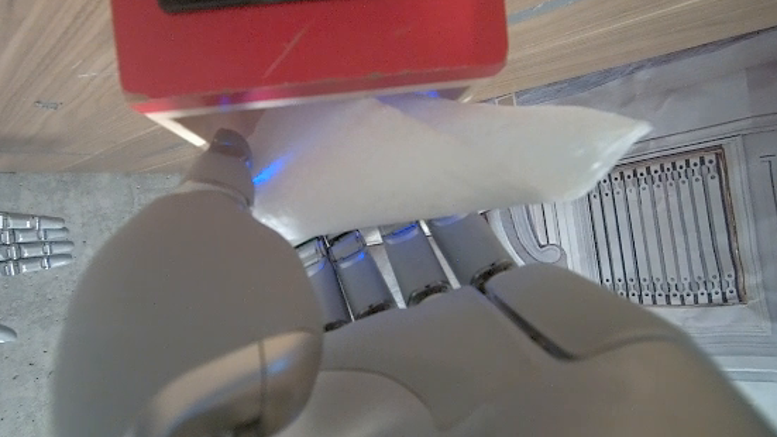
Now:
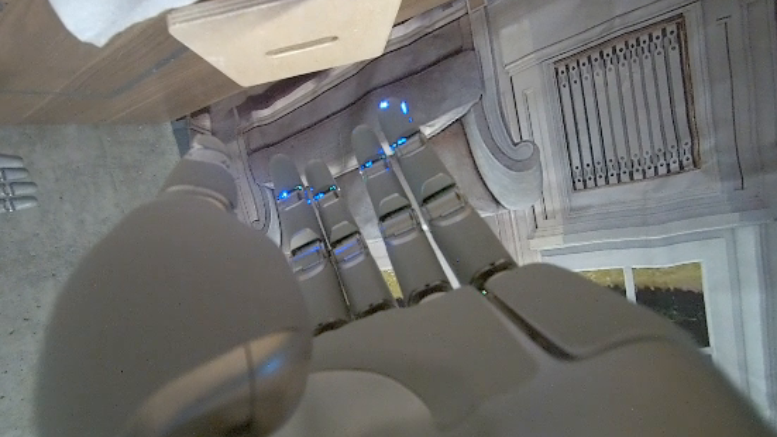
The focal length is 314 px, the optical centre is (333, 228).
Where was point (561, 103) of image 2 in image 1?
[592, 213]
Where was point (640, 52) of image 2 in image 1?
[677, 177]
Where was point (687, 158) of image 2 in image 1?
[731, 291]
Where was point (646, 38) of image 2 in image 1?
[683, 164]
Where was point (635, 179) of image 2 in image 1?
[672, 304]
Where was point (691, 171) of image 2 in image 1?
[736, 305]
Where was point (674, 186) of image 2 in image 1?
[718, 318]
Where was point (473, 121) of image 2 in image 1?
[497, 218]
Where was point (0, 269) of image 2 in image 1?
[15, 312]
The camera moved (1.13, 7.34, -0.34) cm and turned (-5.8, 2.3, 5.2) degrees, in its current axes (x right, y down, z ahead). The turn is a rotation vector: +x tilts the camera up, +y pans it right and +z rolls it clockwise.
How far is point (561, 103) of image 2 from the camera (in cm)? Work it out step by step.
In image 1: (592, 213)
Lens distortion: small, but non-square pixels can throw off triangulation
Estimated depth ≈ 47.7 cm
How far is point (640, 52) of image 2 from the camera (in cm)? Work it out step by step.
In image 1: (677, 177)
Lens distortion: small, but non-square pixels can throw off triangulation
Estimated depth ≈ 42.6 cm
